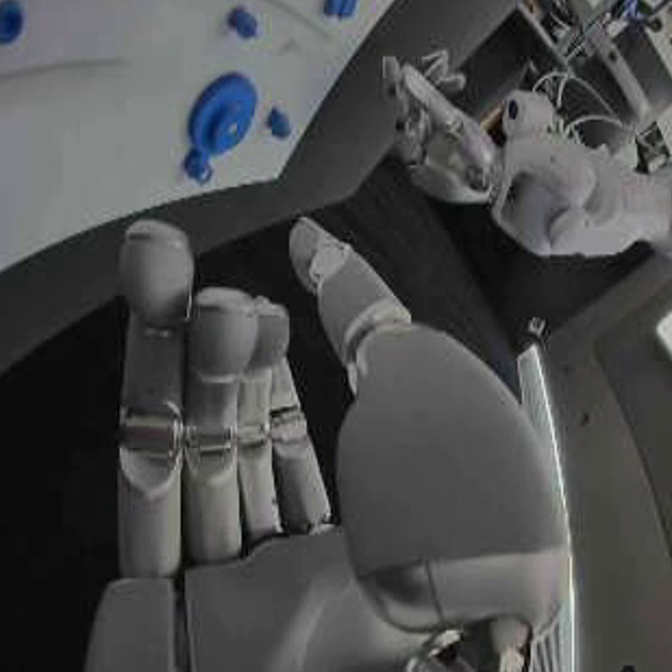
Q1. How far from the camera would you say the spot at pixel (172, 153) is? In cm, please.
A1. 19.3 centimetres.

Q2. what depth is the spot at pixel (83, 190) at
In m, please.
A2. 0.143 metres.

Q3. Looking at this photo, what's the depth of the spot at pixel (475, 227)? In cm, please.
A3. 256.6 centimetres.

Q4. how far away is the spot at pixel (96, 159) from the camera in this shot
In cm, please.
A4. 13.8 centimetres.

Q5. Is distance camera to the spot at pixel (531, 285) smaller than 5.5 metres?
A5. Yes.

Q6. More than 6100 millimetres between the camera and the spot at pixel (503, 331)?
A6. No.

